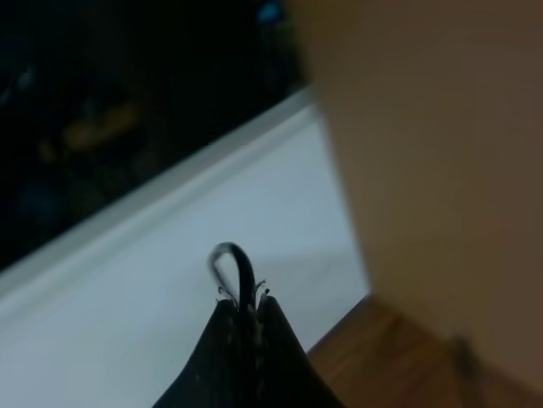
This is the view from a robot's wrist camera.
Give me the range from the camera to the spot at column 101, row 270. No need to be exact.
around 37 cm
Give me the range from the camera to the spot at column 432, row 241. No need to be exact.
around 46 cm
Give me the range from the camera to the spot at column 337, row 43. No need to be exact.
around 39 cm
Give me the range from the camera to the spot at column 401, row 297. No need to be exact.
around 60 cm
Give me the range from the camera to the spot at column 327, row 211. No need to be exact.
around 56 cm
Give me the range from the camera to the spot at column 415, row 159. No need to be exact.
around 41 cm
